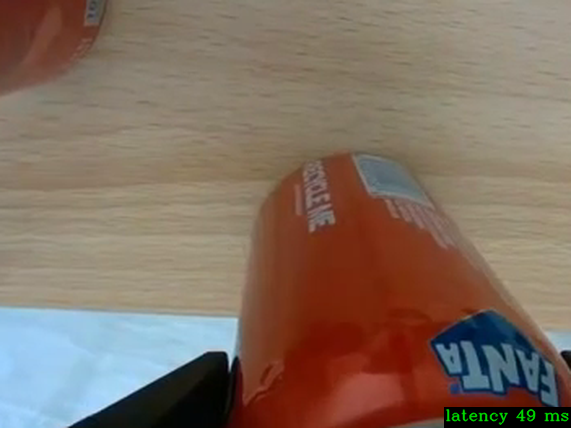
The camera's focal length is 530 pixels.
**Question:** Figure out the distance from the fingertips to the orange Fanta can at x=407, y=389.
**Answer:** approx. 39mm

